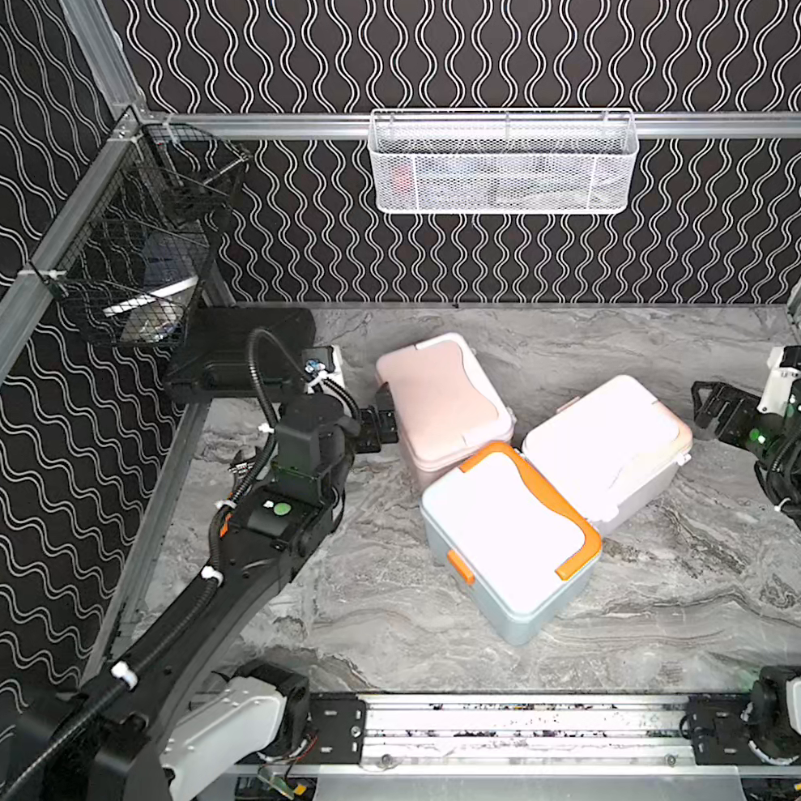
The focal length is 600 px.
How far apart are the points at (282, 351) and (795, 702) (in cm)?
65.5
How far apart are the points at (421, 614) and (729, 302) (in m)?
0.881
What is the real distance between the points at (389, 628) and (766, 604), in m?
0.537
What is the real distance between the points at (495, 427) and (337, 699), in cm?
41.2
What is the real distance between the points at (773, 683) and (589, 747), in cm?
23.8
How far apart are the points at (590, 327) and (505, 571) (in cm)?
60.1
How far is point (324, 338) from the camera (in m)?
1.184
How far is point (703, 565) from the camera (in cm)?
89.8
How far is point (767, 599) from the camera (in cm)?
86.7
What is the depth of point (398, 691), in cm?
79.7
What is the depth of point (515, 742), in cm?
75.7
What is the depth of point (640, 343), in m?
1.183
